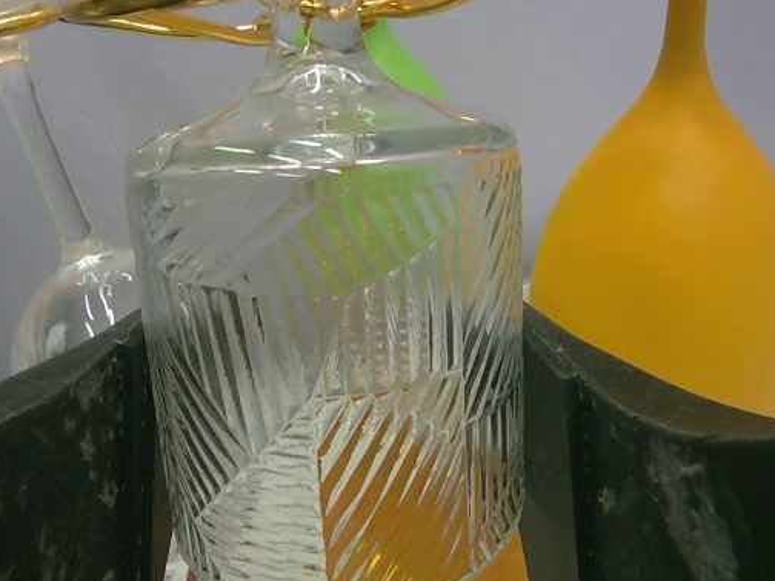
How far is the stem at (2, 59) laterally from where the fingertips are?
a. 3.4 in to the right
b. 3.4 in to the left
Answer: b.
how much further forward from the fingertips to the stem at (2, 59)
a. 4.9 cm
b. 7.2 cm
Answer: a.
